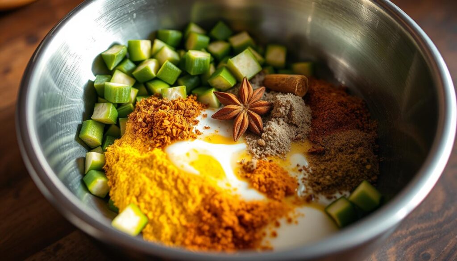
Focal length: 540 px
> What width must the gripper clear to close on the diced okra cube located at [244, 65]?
0.019 metres
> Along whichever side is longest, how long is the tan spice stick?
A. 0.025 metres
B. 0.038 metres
A
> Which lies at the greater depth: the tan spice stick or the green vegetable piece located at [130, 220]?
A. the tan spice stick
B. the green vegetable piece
A
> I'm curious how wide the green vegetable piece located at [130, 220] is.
0.017 metres
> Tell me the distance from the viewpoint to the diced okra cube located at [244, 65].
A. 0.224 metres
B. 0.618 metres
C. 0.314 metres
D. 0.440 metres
C
